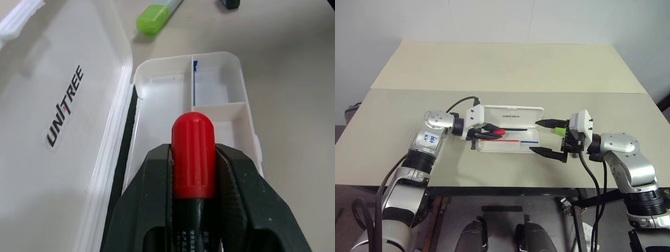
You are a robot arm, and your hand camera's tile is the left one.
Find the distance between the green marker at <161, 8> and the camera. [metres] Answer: 0.262 metres
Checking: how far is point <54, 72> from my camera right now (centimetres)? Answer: 11.4 centimetres
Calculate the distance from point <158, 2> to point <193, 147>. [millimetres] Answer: 232 millimetres
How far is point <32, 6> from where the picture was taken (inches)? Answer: 3.6 inches
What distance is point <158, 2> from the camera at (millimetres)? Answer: 271 millimetres
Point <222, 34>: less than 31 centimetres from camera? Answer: yep
